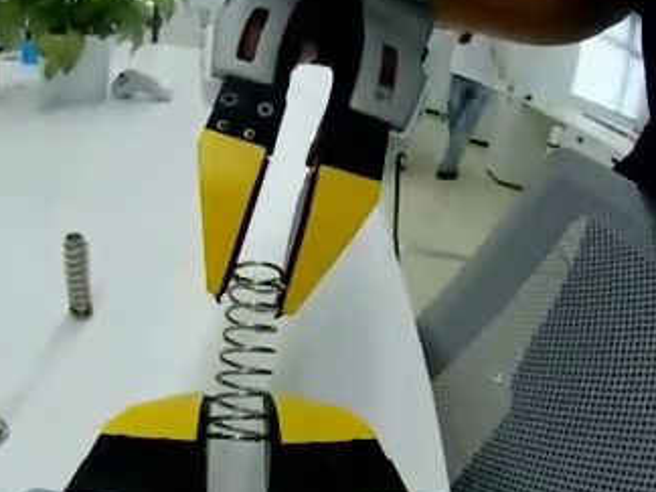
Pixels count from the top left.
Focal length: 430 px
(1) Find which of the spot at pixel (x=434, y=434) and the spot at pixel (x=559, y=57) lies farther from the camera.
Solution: the spot at pixel (x=559, y=57)
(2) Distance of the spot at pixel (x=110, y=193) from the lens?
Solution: 381 mm
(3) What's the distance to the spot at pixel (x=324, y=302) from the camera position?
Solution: 312 mm
